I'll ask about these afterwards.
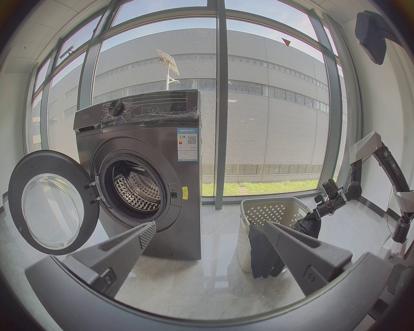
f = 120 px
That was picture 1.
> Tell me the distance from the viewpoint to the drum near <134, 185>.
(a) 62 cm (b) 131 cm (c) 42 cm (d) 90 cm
(a)
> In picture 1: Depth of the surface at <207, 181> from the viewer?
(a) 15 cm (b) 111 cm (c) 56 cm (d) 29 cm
(b)
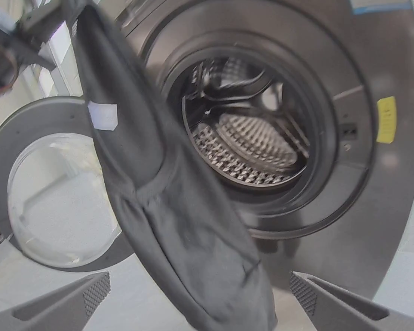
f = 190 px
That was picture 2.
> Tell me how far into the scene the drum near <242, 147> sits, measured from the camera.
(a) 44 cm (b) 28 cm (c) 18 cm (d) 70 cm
(d)
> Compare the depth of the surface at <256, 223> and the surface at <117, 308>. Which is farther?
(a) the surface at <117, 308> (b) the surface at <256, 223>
(a)
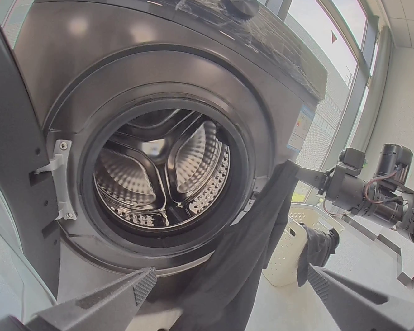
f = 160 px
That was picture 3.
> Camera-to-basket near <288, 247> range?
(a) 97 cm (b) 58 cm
(b)
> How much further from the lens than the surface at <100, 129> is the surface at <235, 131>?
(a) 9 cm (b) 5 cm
(a)
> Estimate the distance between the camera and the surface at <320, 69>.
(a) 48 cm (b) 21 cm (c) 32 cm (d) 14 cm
(c)
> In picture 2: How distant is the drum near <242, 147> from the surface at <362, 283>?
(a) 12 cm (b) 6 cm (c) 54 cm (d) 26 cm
(c)
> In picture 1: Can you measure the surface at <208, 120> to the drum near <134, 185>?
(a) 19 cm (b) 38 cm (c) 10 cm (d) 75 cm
(d)
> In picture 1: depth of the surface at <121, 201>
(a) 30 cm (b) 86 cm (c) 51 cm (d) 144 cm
(c)
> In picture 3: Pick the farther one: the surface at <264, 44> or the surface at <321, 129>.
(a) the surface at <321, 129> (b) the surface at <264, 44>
(a)
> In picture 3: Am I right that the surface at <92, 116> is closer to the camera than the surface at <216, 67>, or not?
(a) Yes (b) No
(a)
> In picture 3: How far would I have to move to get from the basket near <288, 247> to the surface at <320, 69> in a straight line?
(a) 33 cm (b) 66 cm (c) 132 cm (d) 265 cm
(b)
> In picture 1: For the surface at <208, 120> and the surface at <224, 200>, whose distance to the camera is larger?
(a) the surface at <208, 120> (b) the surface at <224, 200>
(b)
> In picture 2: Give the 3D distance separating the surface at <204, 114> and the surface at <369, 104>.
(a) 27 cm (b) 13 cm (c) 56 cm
(c)
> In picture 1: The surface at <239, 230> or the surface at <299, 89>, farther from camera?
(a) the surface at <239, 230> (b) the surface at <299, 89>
(b)
